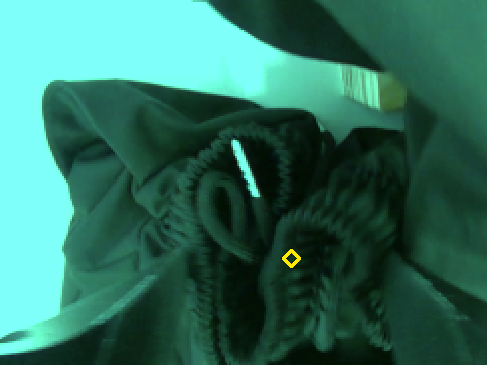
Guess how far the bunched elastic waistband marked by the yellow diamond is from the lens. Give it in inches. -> ~5.0 inches.
